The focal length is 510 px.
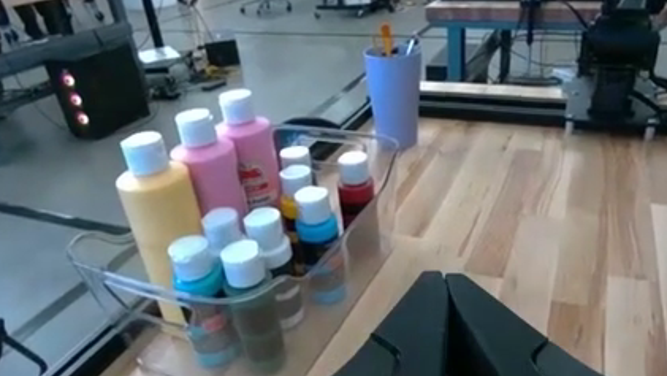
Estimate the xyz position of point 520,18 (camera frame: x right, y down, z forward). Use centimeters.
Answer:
(59.6, -54.0, 159.9)

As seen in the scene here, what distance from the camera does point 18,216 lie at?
255.7cm

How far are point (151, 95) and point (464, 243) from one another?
3.873 metres

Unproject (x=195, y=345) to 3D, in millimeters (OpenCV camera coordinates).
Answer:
(-100, 116, 386)

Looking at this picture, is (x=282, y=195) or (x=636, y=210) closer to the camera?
(x=282, y=195)

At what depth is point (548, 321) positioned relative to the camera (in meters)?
0.391

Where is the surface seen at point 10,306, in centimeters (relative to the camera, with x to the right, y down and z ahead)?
(-112.8, 42.3, 192.5)

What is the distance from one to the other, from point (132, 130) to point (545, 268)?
333.8 cm

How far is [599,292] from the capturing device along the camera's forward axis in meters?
0.411

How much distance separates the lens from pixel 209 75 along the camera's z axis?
14.245 ft

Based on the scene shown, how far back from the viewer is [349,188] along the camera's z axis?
46.4 centimetres

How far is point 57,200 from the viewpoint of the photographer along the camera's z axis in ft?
8.750

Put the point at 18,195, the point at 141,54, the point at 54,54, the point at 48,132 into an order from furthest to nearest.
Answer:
1. the point at 141,54
2. the point at 48,132
3. the point at 54,54
4. the point at 18,195

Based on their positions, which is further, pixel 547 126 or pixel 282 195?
pixel 547 126

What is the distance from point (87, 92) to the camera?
330.1 centimetres

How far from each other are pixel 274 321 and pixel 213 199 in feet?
0.367

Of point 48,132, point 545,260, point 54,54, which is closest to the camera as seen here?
point 545,260

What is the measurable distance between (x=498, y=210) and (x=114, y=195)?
2419 mm

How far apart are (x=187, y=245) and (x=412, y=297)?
0.974 feet

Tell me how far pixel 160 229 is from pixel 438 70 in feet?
6.642

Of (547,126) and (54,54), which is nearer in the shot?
(547,126)

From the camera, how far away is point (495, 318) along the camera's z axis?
7.9 cm

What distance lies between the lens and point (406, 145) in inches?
28.40
